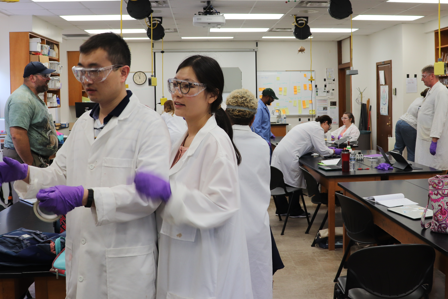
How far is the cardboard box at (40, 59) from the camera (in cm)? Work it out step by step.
Opposite edges: (29, 57), (48, 59)
Real size ≈ 36.8 cm
Size in the image = √((48 - 29)² + (59 - 57)²) = 19 px
Focal length ≈ 410 px
Depth = focal length · real size / size in the image = 410 · 36.8 / 19 = 794.1 cm
